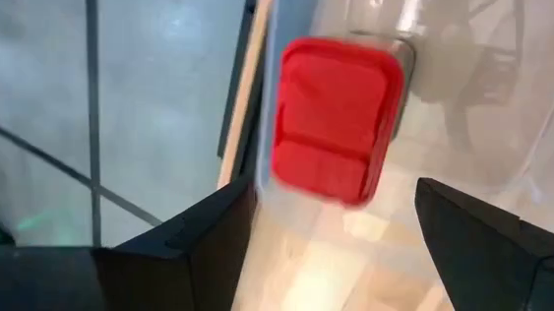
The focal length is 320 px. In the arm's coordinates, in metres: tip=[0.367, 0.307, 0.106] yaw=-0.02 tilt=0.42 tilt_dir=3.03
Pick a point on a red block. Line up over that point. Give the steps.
Red block: at (337, 119)
Spot straight below the gripper: (340, 175)
Error right in the image ≈ -0.001 m
Error up in the image ≈ 0.023 m
Image right, in the arm's axes = (cos(yaw), sin(yaw)) = (cos(-0.02), sin(-0.02)) = (1.000, -0.020)
Image up, in the arm's axes = (-sin(yaw), cos(yaw)) = (0.020, 1.000)
Move = error right × image right + error up × image up = -0.001 × (1.000, -0.020) + 0.023 × (0.020, 1.000) = (-0.001, 0.023) m
New position = tip + move = (0.367, 0.307) + (-0.001, 0.023) = (0.366, 0.330) m
Length of the move = √((-0.001)² + 0.023²) = 0.023 m
Lined up to begin with (within 0.02 m)? 0.023 ≥ 0.02, so no
